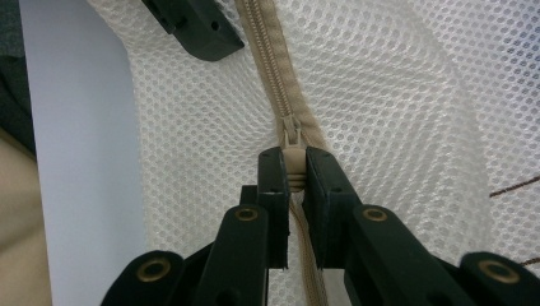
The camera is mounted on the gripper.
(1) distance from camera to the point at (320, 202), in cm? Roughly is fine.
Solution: 7 centimeters.
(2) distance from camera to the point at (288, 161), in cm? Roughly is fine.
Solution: 9 centimeters.
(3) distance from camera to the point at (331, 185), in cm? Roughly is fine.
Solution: 7 centimeters.
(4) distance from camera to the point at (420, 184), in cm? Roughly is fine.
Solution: 10 centimeters.
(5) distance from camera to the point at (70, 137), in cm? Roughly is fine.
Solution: 14 centimeters.
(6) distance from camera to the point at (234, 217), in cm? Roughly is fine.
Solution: 6 centimeters.
